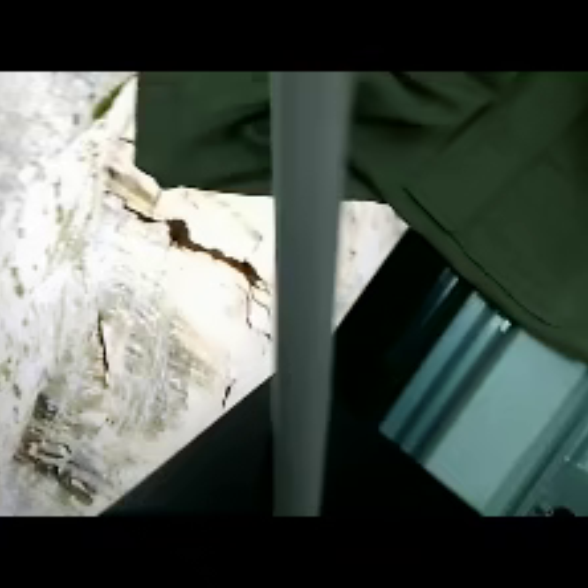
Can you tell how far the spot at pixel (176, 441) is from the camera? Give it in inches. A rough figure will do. about 17 inches
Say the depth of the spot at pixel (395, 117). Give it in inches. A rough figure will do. about 16 inches
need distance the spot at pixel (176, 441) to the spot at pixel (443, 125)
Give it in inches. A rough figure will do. about 11 inches
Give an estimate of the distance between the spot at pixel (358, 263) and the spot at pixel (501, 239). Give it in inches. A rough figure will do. about 4 inches
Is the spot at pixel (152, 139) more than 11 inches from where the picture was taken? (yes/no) yes
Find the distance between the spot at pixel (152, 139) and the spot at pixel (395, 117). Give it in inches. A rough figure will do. about 6 inches
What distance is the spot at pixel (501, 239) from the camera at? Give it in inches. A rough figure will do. about 17 inches
